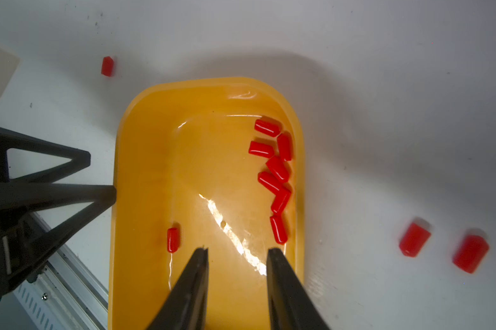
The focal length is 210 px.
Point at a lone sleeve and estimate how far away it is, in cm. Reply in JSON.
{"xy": [172, 238], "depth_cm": 23.0}
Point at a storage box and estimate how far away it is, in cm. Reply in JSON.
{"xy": [121, 147], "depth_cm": 19.2}
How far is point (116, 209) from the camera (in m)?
0.19
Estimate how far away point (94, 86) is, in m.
0.29
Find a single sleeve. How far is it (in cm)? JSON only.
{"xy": [107, 66], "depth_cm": 28.0}
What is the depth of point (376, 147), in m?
0.18
